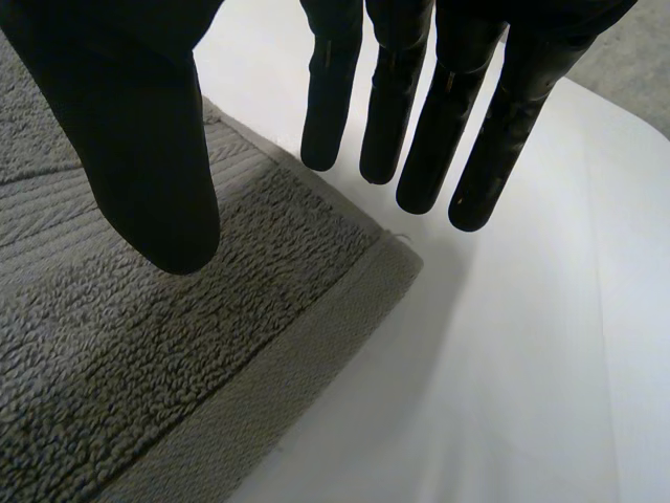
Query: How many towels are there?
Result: There is one towel.
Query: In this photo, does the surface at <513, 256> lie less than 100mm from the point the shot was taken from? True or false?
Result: False
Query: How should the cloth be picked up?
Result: Pinch it gently by the corner.
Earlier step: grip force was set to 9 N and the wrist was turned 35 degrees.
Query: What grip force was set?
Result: The grip force was set to 9 N.
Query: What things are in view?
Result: A grey towel, a white surface and black gripper fingers are in view.
